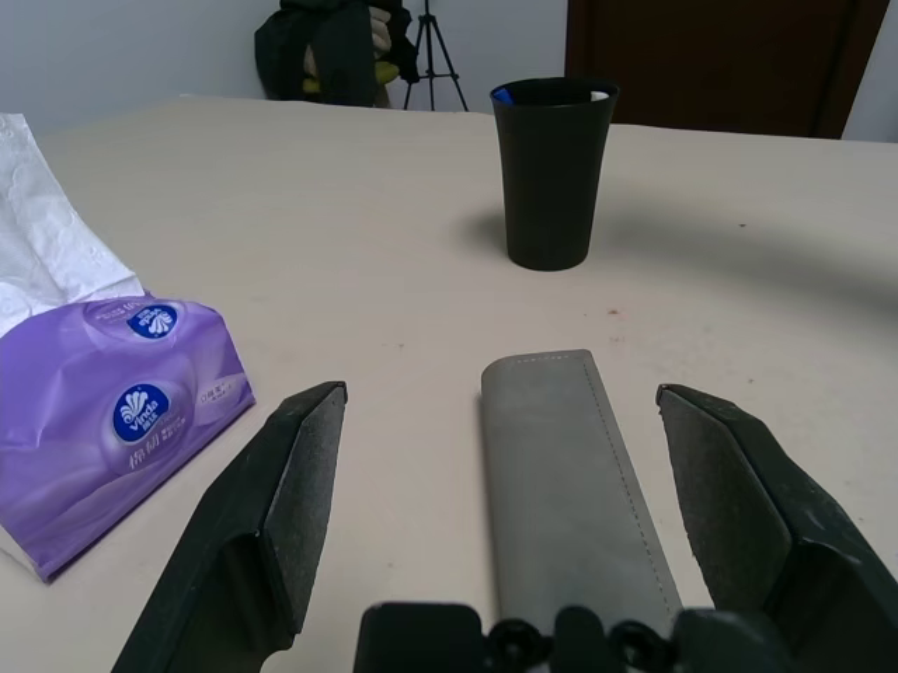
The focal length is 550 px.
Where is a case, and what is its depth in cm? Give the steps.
Position in the image: (567, 490)
Edges: (487, 504), (640, 489)
Size in pixels = √((640 − 487)² + (504 − 489)²) = 154 px
True size ≈ 5.8 cm
Distance = focal length × true size ÷ size in pixels = 550 × 5.8 ÷ 154 = 20.7 cm
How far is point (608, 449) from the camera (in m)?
0.218
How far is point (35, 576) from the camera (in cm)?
22.2
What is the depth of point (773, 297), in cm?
34.1
